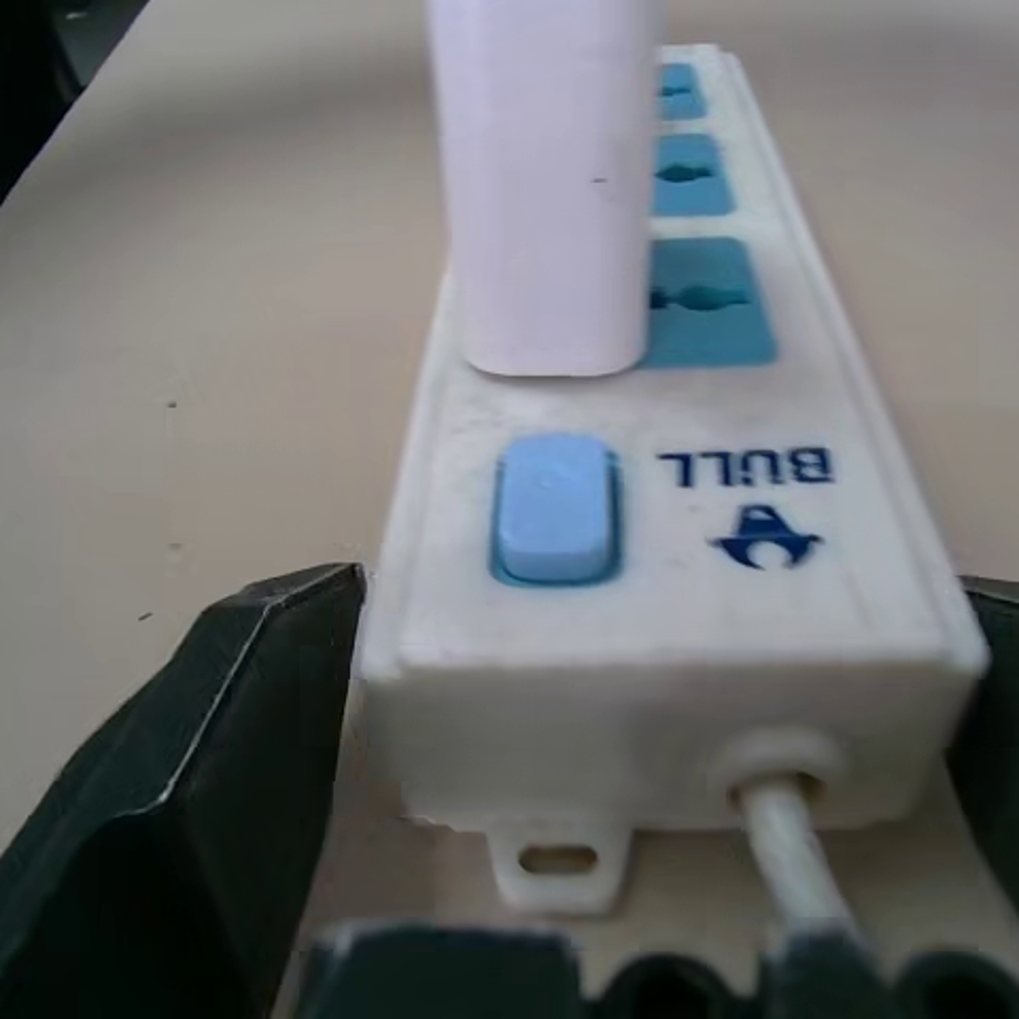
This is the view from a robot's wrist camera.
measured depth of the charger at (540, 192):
0.09 metres
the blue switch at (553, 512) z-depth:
0.08 metres
